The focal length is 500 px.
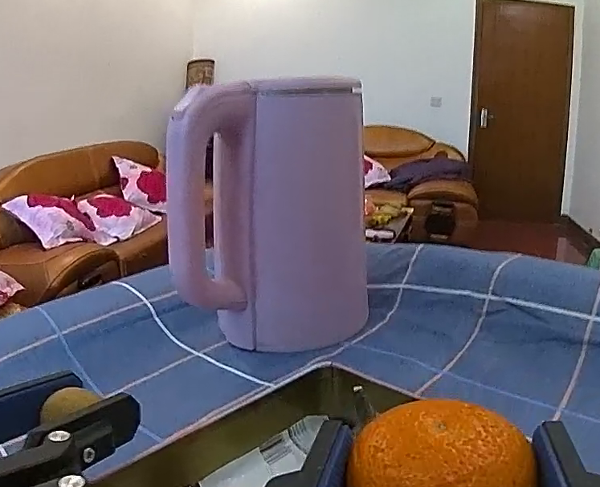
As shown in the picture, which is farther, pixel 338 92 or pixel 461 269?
pixel 461 269

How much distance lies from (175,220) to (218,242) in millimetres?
60

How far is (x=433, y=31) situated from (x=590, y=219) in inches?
82.71

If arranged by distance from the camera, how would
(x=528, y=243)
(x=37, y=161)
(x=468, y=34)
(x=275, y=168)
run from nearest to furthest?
1. (x=275, y=168)
2. (x=37, y=161)
3. (x=528, y=243)
4. (x=468, y=34)

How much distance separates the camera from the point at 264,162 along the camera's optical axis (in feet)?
1.184

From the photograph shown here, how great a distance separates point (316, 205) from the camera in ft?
1.238

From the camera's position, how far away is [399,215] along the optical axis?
2.417 meters

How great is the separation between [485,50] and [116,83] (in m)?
3.048

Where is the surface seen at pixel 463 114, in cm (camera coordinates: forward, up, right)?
(401.6, 114.8, 135.3)

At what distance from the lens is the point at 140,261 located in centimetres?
231.2

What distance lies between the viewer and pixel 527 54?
375.9cm

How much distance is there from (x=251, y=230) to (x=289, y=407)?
0.497 ft

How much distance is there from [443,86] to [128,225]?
2.877 meters

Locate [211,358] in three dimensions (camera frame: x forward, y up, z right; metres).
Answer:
(0.390, -0.090, -0.074)

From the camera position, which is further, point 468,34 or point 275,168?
point 468,34

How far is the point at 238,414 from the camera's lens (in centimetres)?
23.8

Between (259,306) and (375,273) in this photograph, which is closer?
(259,306)

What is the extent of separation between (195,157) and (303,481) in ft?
0.883

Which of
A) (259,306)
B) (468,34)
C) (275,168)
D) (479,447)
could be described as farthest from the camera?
(468,34)

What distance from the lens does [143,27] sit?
3.765 meters

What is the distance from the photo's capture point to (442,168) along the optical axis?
11.383 ft

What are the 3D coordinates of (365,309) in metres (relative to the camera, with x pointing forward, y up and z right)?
(0.434, -0.058, 0.058)

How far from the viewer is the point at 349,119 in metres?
0.379
